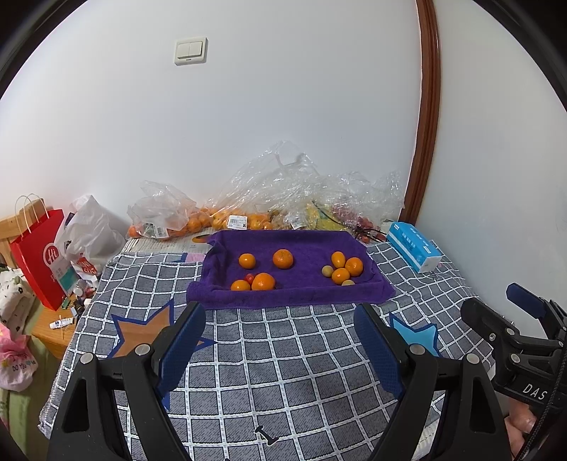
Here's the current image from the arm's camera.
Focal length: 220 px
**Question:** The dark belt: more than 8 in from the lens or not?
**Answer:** I don't see the dark belt anywhere in the frame.

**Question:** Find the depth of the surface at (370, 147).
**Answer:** 24.4 in.

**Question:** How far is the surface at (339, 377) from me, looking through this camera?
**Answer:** 9.9 in.

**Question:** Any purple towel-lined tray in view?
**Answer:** Yes.

